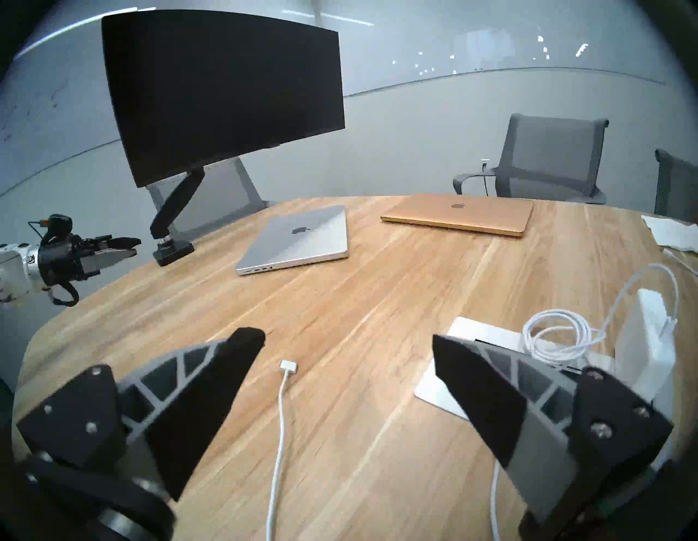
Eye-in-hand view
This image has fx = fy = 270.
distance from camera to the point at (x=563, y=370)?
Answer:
21.2 centimeters
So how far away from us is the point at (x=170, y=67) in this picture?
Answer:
46.5 centimeters
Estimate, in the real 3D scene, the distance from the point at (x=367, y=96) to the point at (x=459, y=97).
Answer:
87.3 centimeters
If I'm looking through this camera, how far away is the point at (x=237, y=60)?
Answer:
59.3 centimeters
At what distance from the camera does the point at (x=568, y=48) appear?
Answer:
129.8 centimeters
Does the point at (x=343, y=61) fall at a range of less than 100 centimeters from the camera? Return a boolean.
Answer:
false
